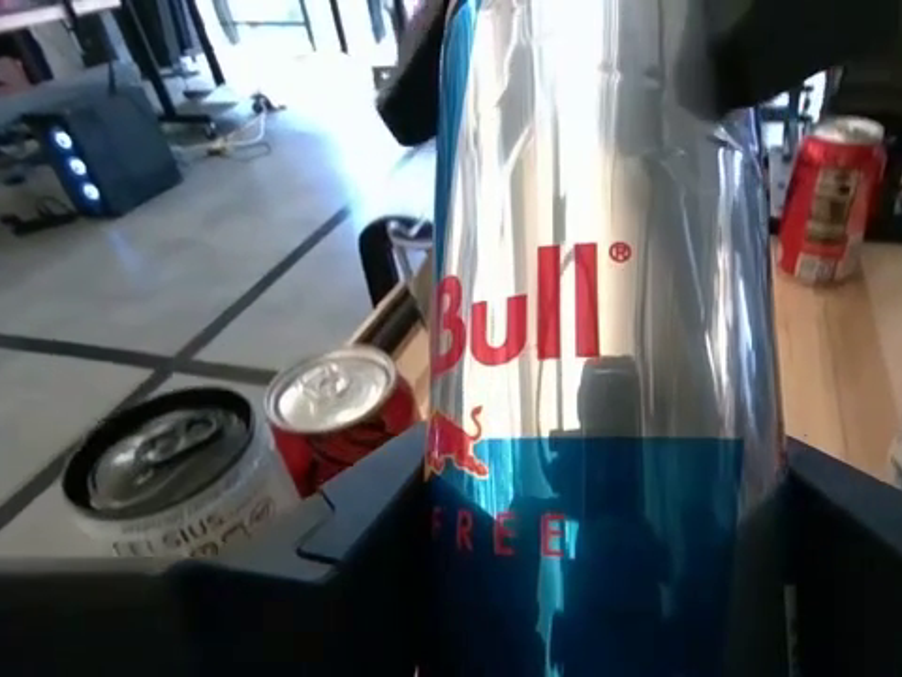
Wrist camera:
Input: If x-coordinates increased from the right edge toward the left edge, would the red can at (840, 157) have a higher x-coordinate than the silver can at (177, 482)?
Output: No.
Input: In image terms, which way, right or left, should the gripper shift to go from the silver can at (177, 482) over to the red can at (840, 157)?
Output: Right.
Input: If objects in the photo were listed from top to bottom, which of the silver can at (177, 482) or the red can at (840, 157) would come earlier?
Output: The red can.
